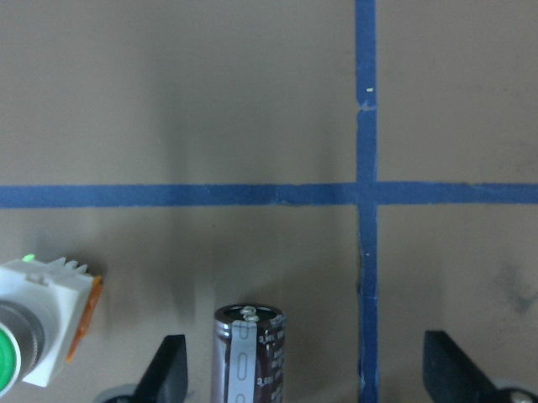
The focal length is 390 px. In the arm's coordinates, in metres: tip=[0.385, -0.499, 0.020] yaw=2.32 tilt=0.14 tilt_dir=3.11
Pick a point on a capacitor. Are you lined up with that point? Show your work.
Capacitor: pixel (249, 352)
Spot straight below the gripper: (294, 326)
Gap right in the image ≈ -0.022 m
Gap up in the image ≈ 0.001 m
Image right, in the arm's axes = (cos(yaw), sin(yaw)) = (cos(2.32), sin(2.32)) = (-0.681, 0.732)
Image up, in the arm's axes = (-sin(yaw), cos(yaw)) = (-0.732, -0.681)
Move = gap right × image right + gap up × image up = -0.022 × (-0.681, 0.732) + 0.001 × (-0.732, -0.681) = (0.014, -0.017) m
New position = tip + move = (0.385, -0.499) + (0.014, -0.017) = (0.399, -0.516) m
Distance to move = √(0.014² + (-0.017)²) = 0.022 m
Lined up (within 0.02 m)? 0.022 ≥ 0.02, so no
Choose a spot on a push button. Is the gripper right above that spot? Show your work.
Push button: pixel (41, 327)
Spot straight below the gripper: (294, 326)
Gap right in the image ≈ -0.090 m
Gap up in the image ≈ 0.018 m
Image right, in the arm's axes = (cos(yaw), sin(yaw)) = (cos(2.32), sin(2.32)) = (-0.681, 0.732)
Image up, in the arm's axes = (-sin(yaw), cos(yaw)) = (-0.732, -0.681)
Move = gap right × image right + gap up × image up = -0.090 × (-0.681, 0.732) + 0.018 × (-0.732, -0.681) = (0.048, -0.078) m
New position = tip + move = (0.385, -0.499) + (0.048, -0.078) = (0.433, -0.577) m
Distance to move = √(0.048² + (-0.078)²) = 0.092 m
Lined up (within 0.02 m)? 0.092 ≥ 0.02, so no
